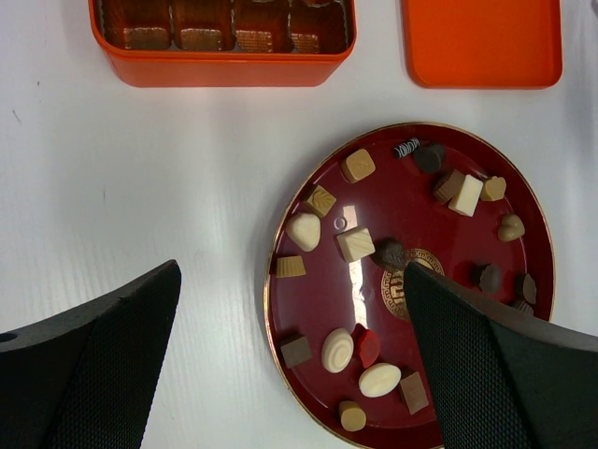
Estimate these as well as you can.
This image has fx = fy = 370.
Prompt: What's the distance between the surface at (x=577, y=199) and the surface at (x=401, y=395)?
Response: Straight-line distance, the surface at (x=577, y=199) to the surface at (x=401, y=395): 30.1 centimetres.

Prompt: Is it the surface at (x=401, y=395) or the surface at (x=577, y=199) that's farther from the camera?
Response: Ranking the surface at (x=401, y=395) and the surface at (x=577, y=199) by depth, the farther comes out as the surface at (x=577, y=199).

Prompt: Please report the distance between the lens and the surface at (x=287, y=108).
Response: The z-distance from the camera to the surface at (x=287, y=108) is 32.1 centimetres.

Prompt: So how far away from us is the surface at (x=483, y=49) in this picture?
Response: Along the camera's viewing axis, the surface at (x=483, y=49) is 37.3 centimetres out.

